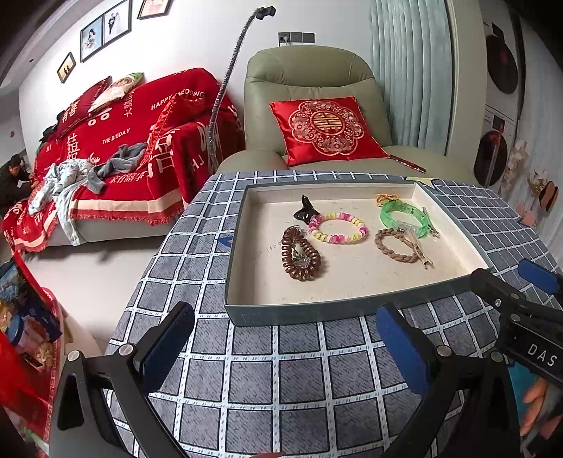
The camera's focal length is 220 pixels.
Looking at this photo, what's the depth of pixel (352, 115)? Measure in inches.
31.5
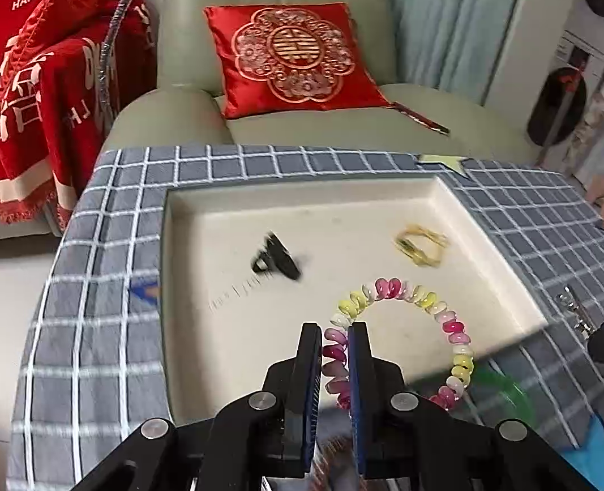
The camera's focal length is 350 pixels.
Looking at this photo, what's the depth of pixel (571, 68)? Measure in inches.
46.1
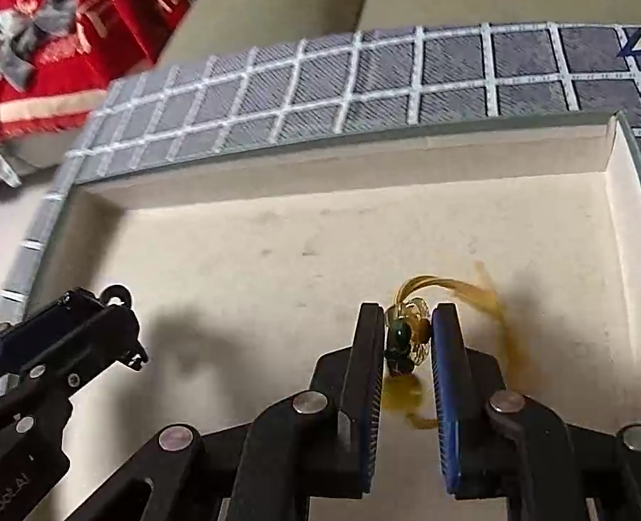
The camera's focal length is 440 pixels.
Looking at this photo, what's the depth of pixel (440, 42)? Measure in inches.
8.6
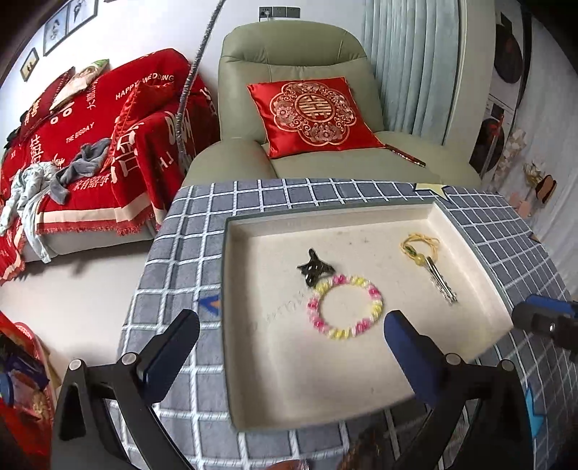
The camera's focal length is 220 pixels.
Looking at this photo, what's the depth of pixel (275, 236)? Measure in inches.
10.4
